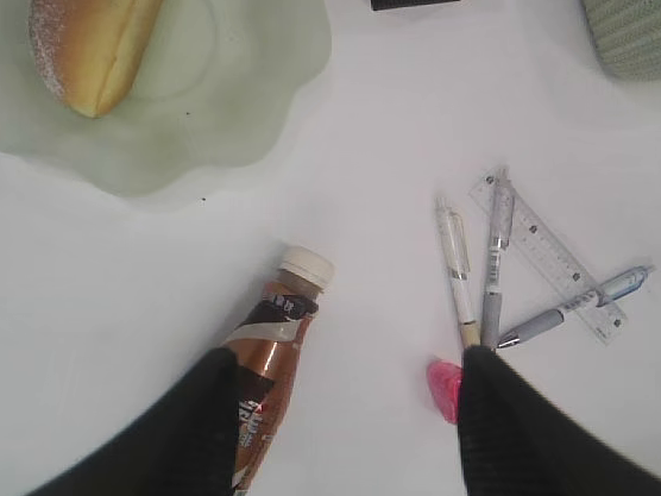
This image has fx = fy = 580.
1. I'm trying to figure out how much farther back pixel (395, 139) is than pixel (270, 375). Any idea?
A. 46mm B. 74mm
B
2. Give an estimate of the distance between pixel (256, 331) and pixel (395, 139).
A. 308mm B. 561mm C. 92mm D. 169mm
D
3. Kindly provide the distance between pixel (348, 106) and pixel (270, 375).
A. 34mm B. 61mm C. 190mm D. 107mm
C
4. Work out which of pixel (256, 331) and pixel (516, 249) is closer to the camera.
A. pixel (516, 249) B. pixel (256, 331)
B
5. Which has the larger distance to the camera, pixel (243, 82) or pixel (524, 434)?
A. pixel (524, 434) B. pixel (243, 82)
B
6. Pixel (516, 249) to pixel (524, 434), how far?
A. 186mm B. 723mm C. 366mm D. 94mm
C
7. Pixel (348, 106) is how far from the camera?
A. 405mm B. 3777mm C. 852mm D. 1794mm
A
